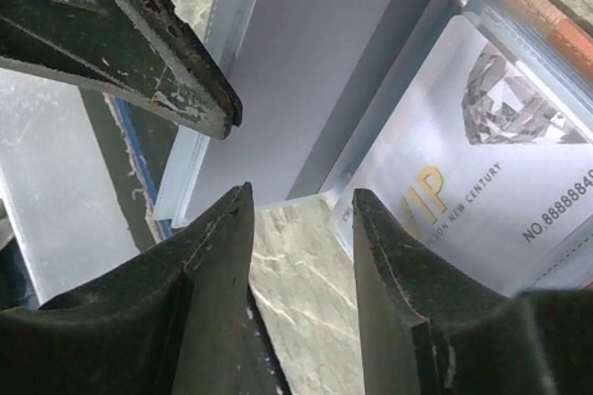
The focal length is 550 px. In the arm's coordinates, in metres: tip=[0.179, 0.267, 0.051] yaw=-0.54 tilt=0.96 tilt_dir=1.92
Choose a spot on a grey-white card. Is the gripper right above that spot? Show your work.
Grey-white card: at (485, 166)
Going straight down, the gripper lands at: (371, 173)
Error right in the image ≈ 0.039 m
Error up in the image ≈ 0.015 m
Image right, in the arm's axes = (cos(yaw), sin(yaw)) = (cos(-0.54), sin(-0.54)) = (0.858, -0.514)
Image up, in the arm's axes = (-sin(yaw), cos(yaw)) = (0.514, 0.858)
Move = error right × image right + error up × image up = 0.039 × (0.858, -0.514) + 0.015 × (0.514, 0.858) = (0.041, -0.007) m
Target = tip + move = (0.179, 0.267) + (0.041, -0.007) = (0.220, 0.260) m
Length of the move = √(0.041² + (-0.007)²) = 0.042 m
Lined up (within 0.02 m)? 0.042 ≥ 0.02, so no
